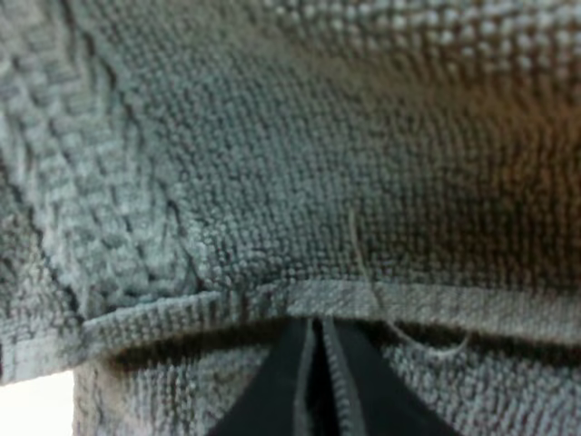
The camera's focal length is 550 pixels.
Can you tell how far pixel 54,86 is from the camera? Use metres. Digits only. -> 0.137
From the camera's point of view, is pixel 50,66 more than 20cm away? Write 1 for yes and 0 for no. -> 0
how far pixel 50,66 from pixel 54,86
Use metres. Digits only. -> 0.005
